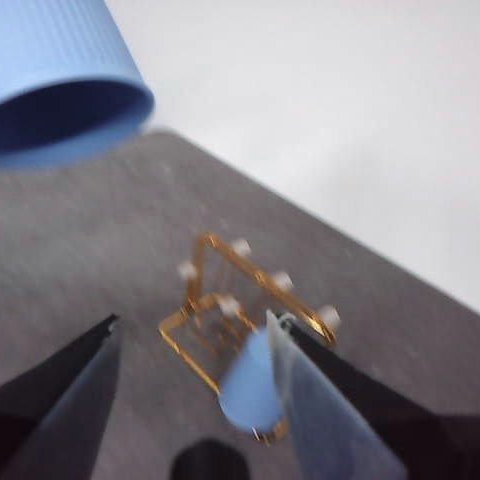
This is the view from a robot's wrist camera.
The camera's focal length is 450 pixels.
the racked cup seen at (251, 385) L-R distance from jaws: Right by 5.4 centimetres
